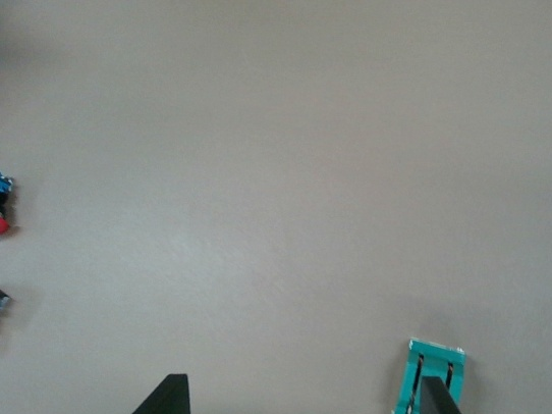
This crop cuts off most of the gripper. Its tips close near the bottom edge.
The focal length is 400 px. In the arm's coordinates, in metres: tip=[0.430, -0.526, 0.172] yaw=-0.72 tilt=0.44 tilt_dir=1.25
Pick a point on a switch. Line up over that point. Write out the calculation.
Switch: pixel (404, 413)
Where the gripper would land: (357, 387)
Gap right in the picture ≈ 0.038 m
Gap up in the picture ≈ -0.018 m
Picture right, in the arm's axes = (cos(yaw), sin(yaw)) = (cos(-0.72), sin(-0.72)) = (0.752, -0.659)
Picture up, in the arm's axes = (-sin(yaw), cos(yaw)) = (0.659, 0.752)
Move = gap right × picture right + gap up × picture up = 0.038 × (0.752, -0.659) + (-0.018) × (0.659, 0.752) = (0.017, -0.039) m
Goal = tip + move = (0.430, -0.526) + (0.017, -0.039) = (0.447, -0.565) m
Distance to move = √(0.017² + (-0.039)²) = 0.043 m
Lined up before moving (within 0.02 m)? 0.043 ≥ 0.02, so no
